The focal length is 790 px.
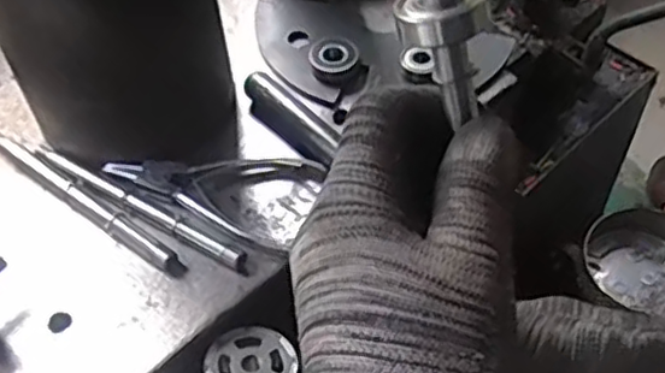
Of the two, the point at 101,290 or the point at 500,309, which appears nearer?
the point at 500,309

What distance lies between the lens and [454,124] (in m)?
0.277

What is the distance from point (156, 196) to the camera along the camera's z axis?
1.648 feet

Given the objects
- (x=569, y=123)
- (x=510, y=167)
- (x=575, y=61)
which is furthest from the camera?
(x=569, y=123)

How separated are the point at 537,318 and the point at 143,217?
24.6 centimetres

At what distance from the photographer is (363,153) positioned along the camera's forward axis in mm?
260

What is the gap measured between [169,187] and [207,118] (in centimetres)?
6.4

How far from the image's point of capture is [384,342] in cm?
22.8

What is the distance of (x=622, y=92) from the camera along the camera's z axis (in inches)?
33.35

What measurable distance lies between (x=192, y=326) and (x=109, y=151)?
13.6 cm

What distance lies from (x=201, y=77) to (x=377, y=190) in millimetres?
311

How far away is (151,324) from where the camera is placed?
0.458 meters

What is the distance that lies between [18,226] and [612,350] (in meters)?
0.365

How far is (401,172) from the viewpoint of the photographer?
0.257m

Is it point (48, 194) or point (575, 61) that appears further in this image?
point (575, 61)

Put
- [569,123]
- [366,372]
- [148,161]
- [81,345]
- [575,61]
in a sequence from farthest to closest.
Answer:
1. [569,123]
2. [575,61]
3. [148,161]
4. [81,345]
5. [366,372]

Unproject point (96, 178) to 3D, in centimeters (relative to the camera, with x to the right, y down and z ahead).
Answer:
(-14.7, -0.3, 51.2)

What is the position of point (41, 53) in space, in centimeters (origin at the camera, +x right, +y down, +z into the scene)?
(-16.1, -7.3, 46.5)

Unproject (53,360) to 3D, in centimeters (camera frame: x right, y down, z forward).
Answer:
(-15.5, 9.8, 44.6)

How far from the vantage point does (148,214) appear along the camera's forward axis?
19.48 inches

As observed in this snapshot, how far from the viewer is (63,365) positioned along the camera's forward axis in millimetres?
443

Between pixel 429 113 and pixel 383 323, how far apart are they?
83mm

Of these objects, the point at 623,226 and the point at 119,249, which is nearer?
the point at 119,249
